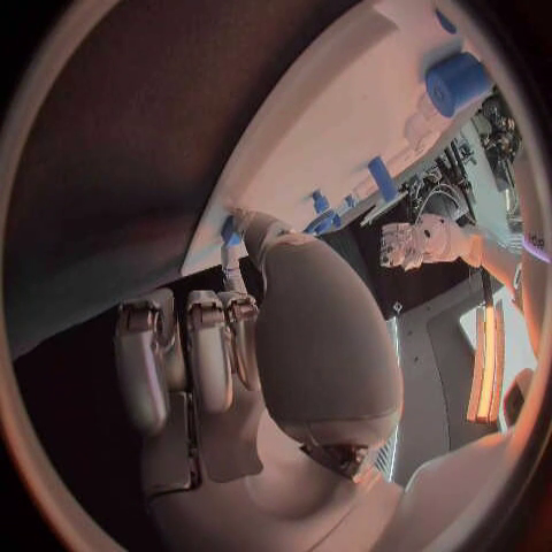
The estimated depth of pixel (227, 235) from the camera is 11.4 cm.
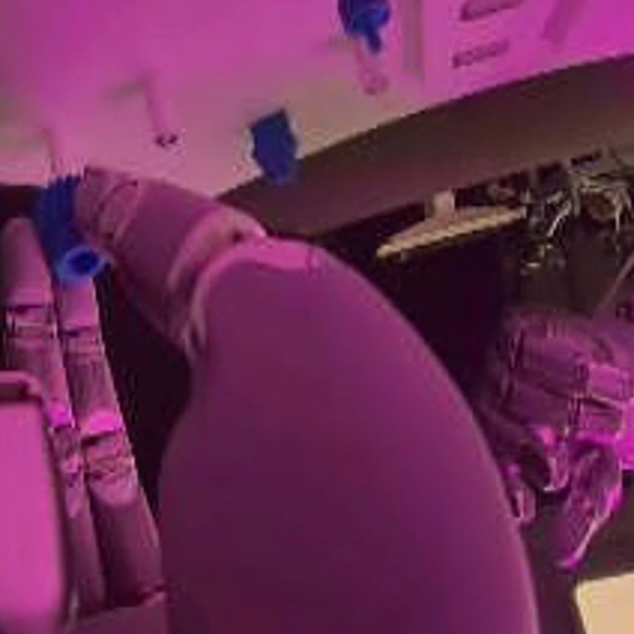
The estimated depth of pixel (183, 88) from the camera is 12.8 cm.
